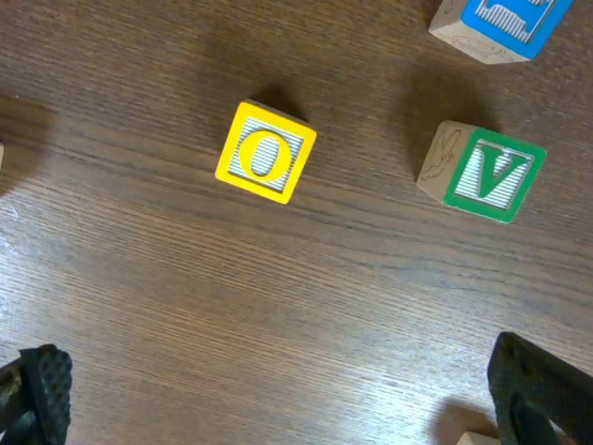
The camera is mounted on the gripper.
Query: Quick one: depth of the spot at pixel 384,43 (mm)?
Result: It's about 167 millimetres away.
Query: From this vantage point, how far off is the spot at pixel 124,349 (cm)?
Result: I'd estimate 20.9 centimetres.
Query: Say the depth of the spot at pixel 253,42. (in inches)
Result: It's roughly 6.5 inches from the lens.
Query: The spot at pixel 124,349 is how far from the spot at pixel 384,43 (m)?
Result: I get 0.196 metres.
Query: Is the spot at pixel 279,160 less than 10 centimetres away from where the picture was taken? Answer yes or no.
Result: no
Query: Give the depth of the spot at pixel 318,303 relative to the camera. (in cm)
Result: I'd say 20.4 centimetres.
